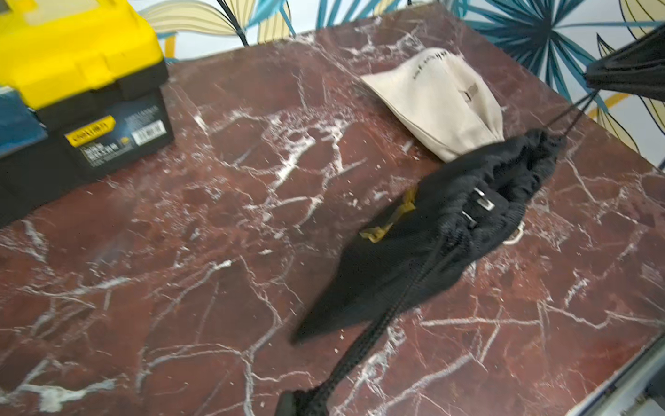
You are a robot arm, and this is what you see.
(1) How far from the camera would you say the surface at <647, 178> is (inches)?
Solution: 22.4 inches
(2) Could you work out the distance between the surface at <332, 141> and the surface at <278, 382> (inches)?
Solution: 13.3 inches
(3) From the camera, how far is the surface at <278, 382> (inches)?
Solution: 12.2 inches
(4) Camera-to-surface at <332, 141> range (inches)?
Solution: 20.2 inches
